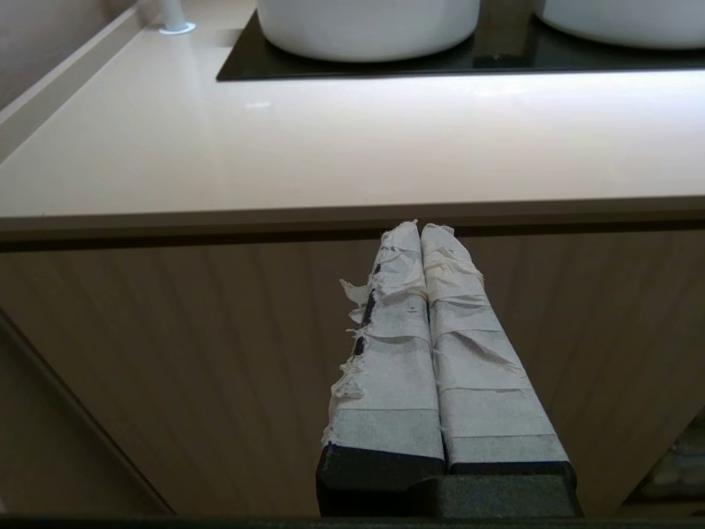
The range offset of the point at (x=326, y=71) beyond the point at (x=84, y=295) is 0.147m.
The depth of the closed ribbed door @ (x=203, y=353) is 0.524m.
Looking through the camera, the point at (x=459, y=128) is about 0.492m away.
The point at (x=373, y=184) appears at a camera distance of 0.421m.
